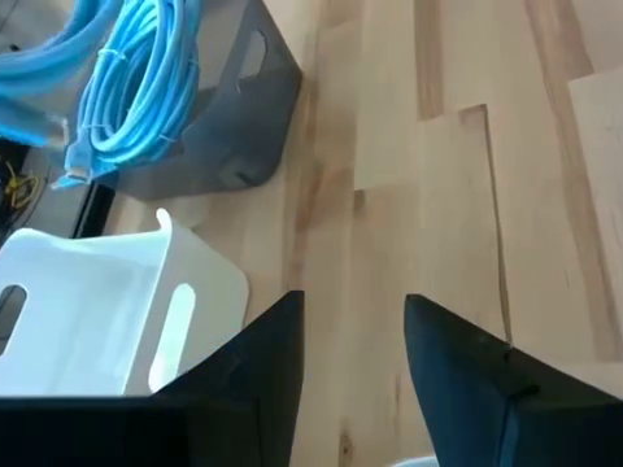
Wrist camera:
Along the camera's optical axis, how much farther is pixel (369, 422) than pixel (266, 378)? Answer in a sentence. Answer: The depth offset of pixel (369, 422) relative to pixel (266, 378) is 149 millimetres.
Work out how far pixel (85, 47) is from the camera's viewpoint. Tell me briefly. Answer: The distance between the lens and pixel (85, 47) is 224 millimetres.
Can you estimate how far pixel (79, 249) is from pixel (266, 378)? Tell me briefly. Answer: From pixel (266, 378) to pixel (79, 249) it is 325 millimetres.
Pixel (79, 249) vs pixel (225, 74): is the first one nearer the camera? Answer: No.
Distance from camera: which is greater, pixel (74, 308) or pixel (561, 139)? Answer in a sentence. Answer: Comparing how far pixel (74, 308) and pixel (561, 139) are from the camera, the farther is pixel (74, 308).
